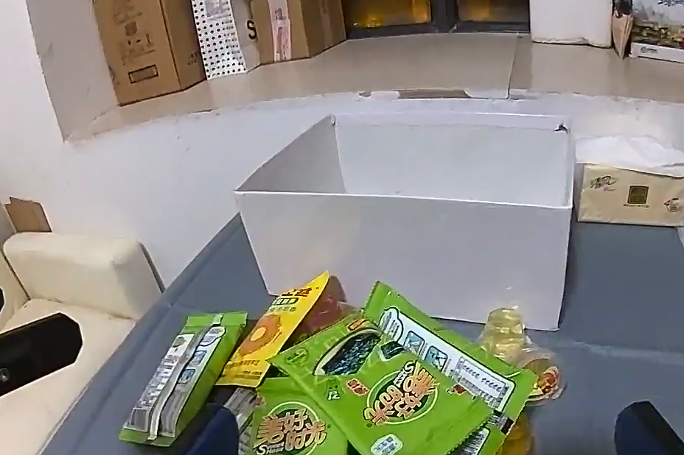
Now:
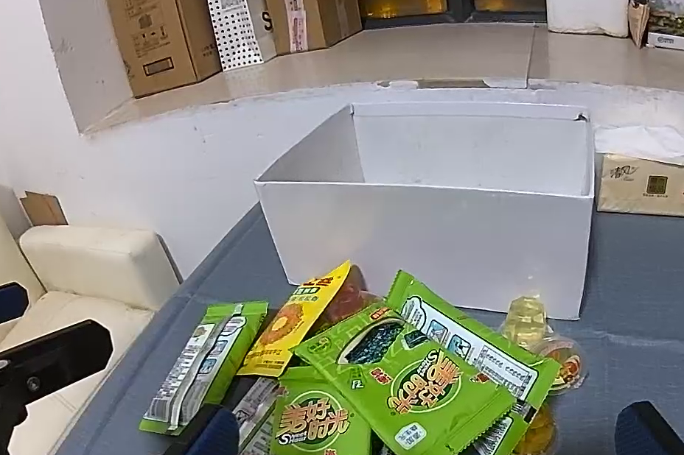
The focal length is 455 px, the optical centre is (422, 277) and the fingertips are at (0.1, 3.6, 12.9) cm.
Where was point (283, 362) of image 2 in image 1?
[261, 373]
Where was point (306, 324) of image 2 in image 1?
[284, 335]
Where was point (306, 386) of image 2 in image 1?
[283, 397]
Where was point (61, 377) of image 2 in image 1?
[31, 369]
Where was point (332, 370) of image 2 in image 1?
[309, 381]
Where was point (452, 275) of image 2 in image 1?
[430, 287]
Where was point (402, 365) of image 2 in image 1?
[378, 377]
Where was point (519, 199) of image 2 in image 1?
[498, 210]
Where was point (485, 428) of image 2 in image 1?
[462, 440]
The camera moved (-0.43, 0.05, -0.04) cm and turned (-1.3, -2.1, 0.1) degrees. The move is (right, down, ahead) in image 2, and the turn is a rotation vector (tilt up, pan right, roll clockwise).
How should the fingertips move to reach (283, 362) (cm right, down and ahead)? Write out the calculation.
In image 1: (261, 373)
Lens distortion: small
Without the rotation = (261, 373) rotated by (1.3, 2.1, -0.1) degrees = (280, 361)
Parallax in x = 280 - 283 = -3 px, too small to triangulate
Depth: about 32.0 cm
Right of the camera: about -10.3 cm
Down from the camera: about 6.3 cm
From the fingertips = (right, down, depth) - fingertips = (-10.3, 6.3, 32.0) - (0.1, 3.6, 12.9) = (-10.4, 2.7, 19.1) cm
Would the fingertips close on that exact spot? no
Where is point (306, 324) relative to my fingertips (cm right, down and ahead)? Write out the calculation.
In image 1: (284, 335)
Lens distortion: small
Without the rotation = (284, 335) rotated by (1.3, 2.1, -0.1) degrees = (302, 324)
Parallax in x = 302 - 306 = -4 px, too small to triangulate
Depth: about 34.6 cm
Right of the camera: about -9.1 cm
Down from the camera: about 3.7 cm
From the fingertips = (right, down, depth) - fingertips = (-9.1, 3.7, 34.6) - (0.1, 3.6, 12.9) = (-9.2, 0.1, 21.7) cm
Would the fingertips close on that exact spot? no
